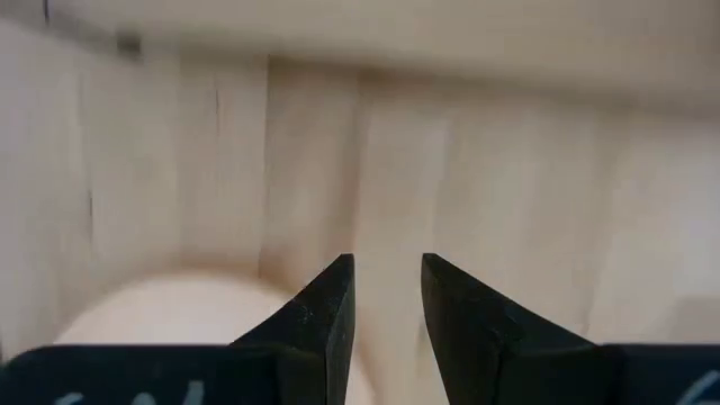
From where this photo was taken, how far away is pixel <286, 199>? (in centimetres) approximately 19.1 centimetres
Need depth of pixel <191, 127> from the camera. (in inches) approximately 7.2 inches
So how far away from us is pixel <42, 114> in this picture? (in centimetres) approximately 18.9 centimetres
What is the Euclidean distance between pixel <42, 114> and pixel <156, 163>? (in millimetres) approximately 66 millimetres
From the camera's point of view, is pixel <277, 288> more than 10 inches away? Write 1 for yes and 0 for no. 0
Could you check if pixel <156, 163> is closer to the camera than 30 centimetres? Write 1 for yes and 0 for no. 1
